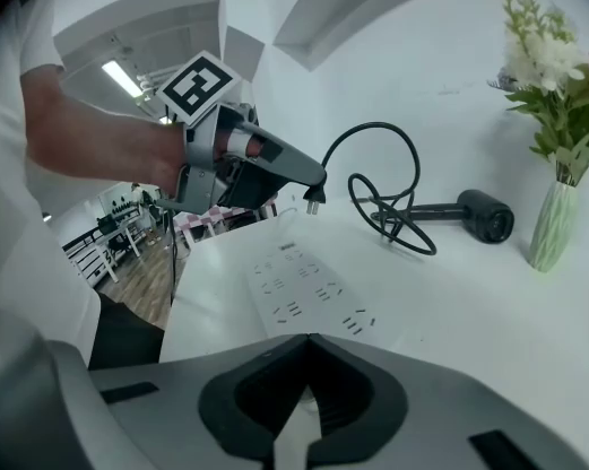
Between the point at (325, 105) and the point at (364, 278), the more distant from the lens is the point at (325, 105).
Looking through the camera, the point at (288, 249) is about 237 mm away.
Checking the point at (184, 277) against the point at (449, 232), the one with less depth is the point at (449, 232).
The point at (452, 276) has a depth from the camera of 158 mm.
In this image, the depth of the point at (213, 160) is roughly 146 mm.
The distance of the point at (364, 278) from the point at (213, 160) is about 211 mm.
